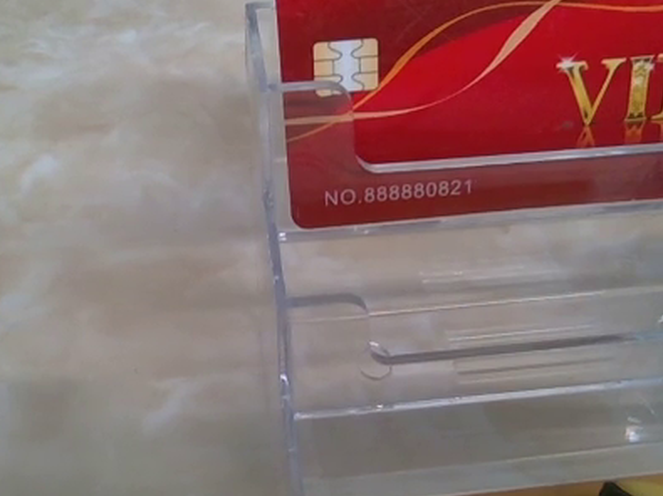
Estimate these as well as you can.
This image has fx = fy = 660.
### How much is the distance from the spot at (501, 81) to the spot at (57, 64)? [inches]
about 8.2 in

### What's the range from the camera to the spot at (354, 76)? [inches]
about 4.4 in

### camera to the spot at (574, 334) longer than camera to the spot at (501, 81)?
yes

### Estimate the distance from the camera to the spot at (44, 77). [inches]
about 10.1 in

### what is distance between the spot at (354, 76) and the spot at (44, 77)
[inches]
about 7.5 in

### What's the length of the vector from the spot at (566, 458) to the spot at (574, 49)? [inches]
about 4.0 in

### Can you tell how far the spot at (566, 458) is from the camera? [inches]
about 6.6 in

